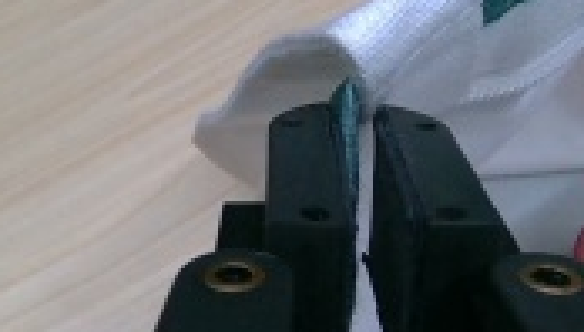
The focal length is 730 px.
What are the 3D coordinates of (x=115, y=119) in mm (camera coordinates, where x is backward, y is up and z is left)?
(-326, 21, 78)

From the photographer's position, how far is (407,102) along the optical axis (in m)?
0.132

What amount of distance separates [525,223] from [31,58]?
0.237 m

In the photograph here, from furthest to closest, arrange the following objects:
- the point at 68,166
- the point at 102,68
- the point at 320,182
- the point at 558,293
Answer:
the point at 102,68 → the point at 68,166 → the point at 320,182 → the point at 558,293

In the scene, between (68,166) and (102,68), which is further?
(102,68)

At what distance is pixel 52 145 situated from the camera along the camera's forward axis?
321 millimetres

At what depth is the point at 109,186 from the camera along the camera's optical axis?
1.010 feet

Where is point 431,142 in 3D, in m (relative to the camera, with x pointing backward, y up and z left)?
(-0.101, 0.003, -0.019)

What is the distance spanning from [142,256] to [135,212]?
2.0cm

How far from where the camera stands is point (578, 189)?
0.906 feet

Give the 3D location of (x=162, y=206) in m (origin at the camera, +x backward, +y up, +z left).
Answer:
(-0.300, -0.017, 0.053)

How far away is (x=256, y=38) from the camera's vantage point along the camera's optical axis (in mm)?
342

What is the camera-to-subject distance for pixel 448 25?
0.393 ft

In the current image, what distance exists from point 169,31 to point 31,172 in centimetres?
9.2

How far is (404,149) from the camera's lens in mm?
99

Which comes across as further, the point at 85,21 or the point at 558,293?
the point at 85,21

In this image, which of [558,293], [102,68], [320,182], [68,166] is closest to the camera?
[558,293]

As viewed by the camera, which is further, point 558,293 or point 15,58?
point 15,58

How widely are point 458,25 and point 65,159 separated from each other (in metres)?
0.234

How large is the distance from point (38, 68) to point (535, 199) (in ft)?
0.759

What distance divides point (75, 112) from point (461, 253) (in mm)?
277

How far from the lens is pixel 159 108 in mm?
327

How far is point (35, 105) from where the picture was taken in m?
0.334
